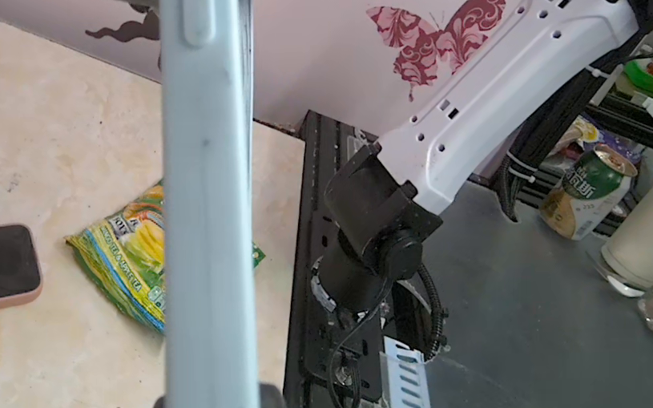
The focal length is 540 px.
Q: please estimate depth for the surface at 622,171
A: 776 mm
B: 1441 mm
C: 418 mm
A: A
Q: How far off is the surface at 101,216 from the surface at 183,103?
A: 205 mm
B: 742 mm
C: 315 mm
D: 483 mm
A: D
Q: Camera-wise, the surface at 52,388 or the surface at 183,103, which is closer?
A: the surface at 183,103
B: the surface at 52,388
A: A
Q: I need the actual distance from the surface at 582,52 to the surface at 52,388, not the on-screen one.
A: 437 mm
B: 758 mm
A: A
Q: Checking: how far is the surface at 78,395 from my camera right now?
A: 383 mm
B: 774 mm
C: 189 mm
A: A
